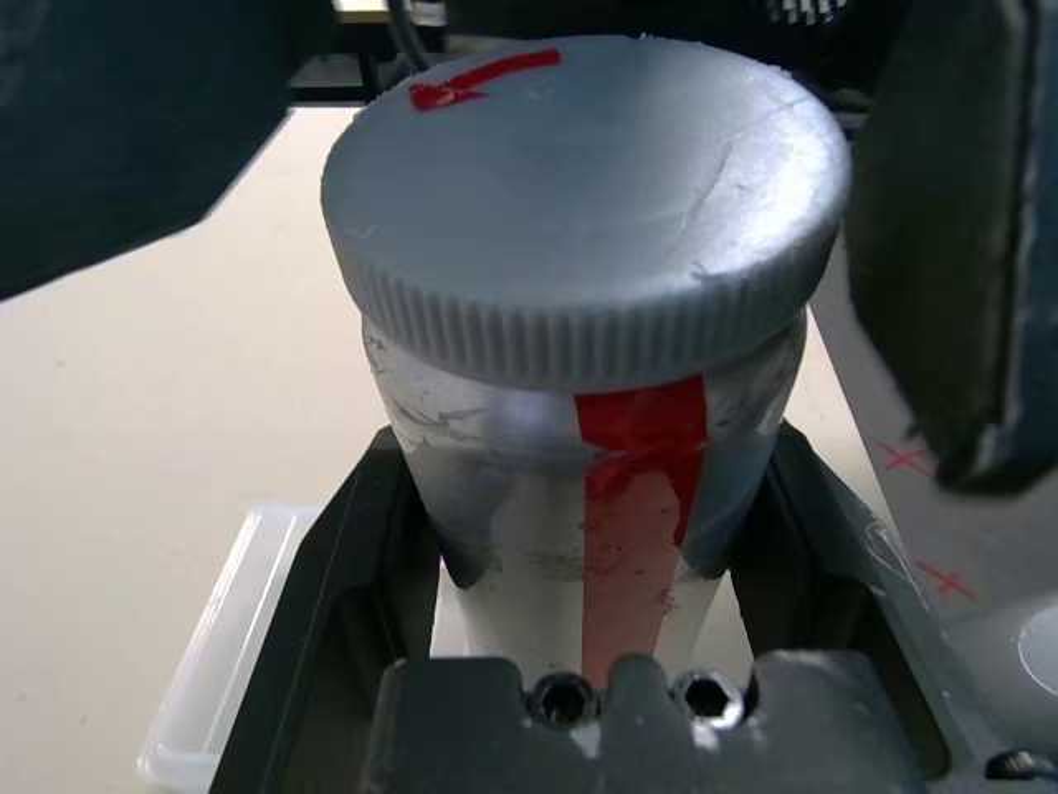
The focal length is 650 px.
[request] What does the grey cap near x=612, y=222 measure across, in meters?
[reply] ~0.049 meters
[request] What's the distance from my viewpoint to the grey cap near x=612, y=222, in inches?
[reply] ~2.3 inches
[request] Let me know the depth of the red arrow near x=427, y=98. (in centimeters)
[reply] ~7.6 centimeters
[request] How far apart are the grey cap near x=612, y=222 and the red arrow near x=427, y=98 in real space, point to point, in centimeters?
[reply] ~3.2 centimeters
